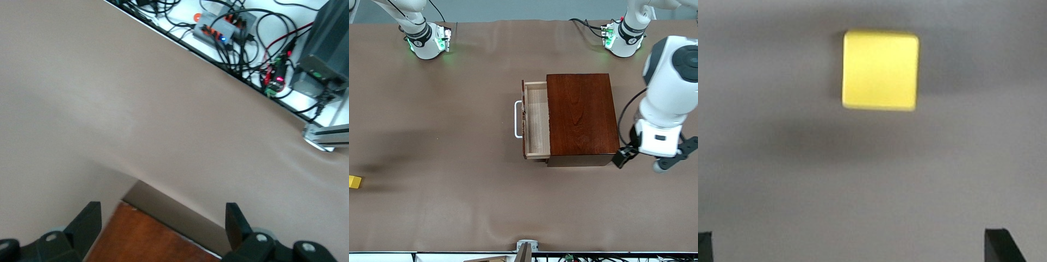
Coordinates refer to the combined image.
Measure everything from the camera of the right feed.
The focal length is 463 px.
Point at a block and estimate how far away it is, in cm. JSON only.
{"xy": [879, 71], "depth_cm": 30.7}
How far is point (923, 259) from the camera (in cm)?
37.7
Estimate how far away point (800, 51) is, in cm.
35.1
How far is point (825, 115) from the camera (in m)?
0.359
